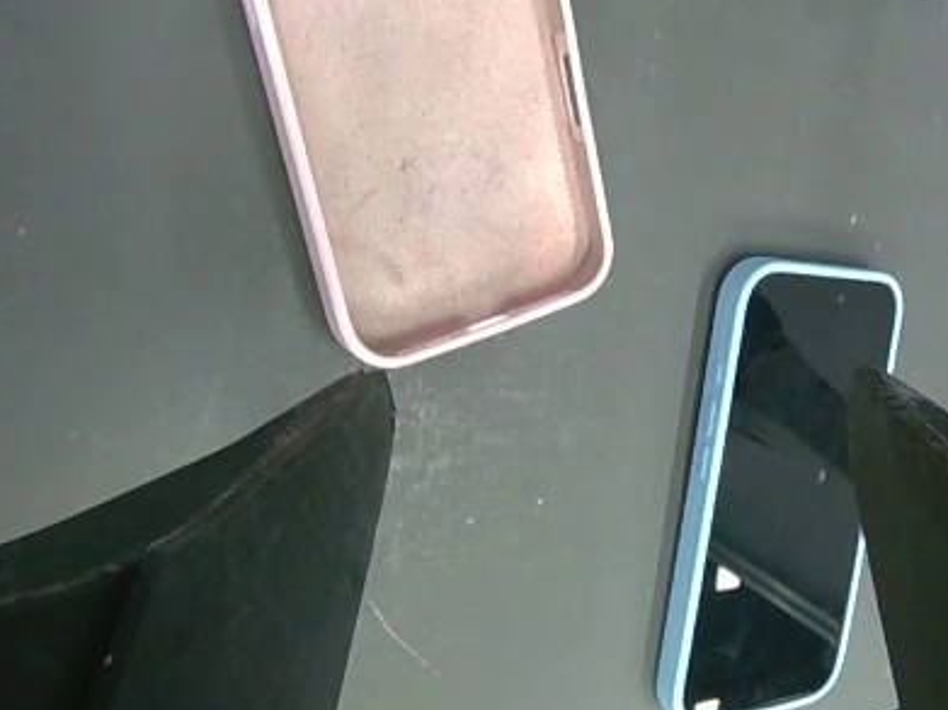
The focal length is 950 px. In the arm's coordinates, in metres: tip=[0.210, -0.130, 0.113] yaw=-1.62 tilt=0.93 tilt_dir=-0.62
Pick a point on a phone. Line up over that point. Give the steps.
Phone: at (772, 544)
Going straight down, the gripper lands at: (385, 311)
Offset right in the image ≈ 0.124 m
Offset up in the image ≈ -0.088 m
Image right, in the arm's axes = (cos(yaw), sin(yaw)) = (cos(-1.62), sin(-1.62)) = (-0.049, -0.999)
Image up, in the arm's axes = (-sin(yaw), cos(yaw)) = (0.999, -0.049)
Move = offset right × image right + offset up × image up = 0.124 × (-0.049, -0.999) + (-0.088) × (0.999, -0.049) = (-0.094, -0.120) m
Goal = tip + move = (0.210, -0.130) + (-0.094, -0.120) = (0.116, -0.250) m
Distance to move = √((-0.094)² + (-0.120)²) = 0.152 m
Lined up to begin with (within 0.02 m)? 0.152 ≥ 0.02, so no
